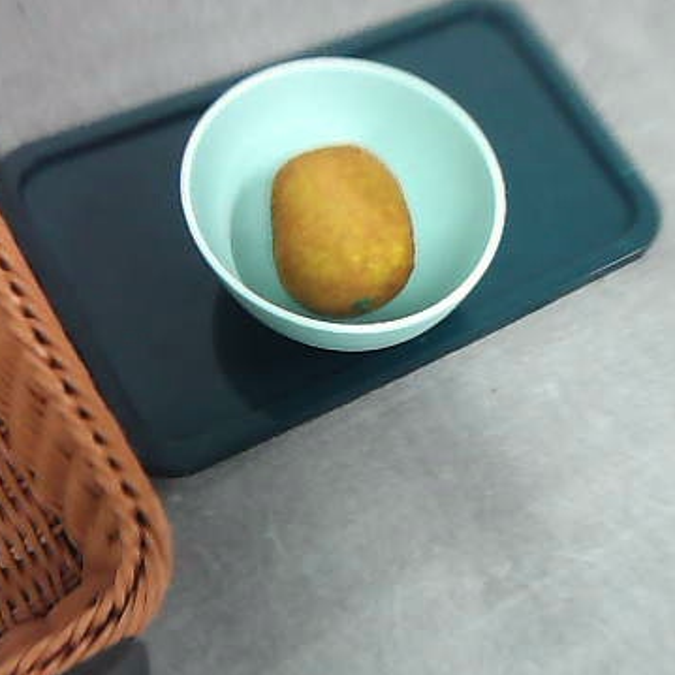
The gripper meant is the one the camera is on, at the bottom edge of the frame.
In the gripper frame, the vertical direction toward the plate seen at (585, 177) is up.
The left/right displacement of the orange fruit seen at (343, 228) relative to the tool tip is 5 centimetres left.
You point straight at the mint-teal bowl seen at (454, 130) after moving 1 centimetre left and 7 centimetres up.
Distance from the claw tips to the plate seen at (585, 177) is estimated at 33 centimetres.
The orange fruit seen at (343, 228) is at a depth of 33 centimetres.
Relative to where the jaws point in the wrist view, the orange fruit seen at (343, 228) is 4 centimetres up.
